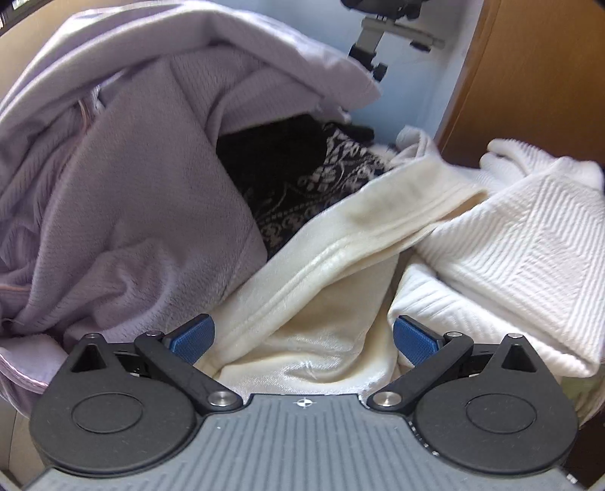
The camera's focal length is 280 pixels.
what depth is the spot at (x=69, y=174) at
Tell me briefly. Maybe 14.2 centimeters.
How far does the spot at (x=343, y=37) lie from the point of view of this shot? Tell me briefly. Close to 57.0 centimeters.
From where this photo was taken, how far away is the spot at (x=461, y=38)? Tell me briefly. 41.2 centimeters, roughly.
